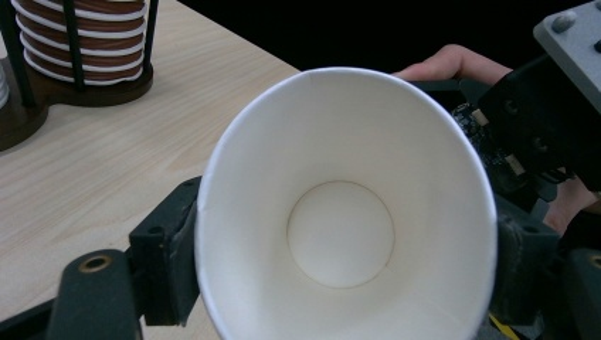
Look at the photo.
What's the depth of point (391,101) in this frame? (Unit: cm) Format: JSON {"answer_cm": 8.2}
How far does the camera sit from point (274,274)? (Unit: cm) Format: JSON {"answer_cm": 9.7}
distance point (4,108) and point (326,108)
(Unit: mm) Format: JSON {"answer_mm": 242}
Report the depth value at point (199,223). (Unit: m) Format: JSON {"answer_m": 0.075}
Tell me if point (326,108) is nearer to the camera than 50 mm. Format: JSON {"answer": false}
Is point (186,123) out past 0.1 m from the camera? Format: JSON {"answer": true}
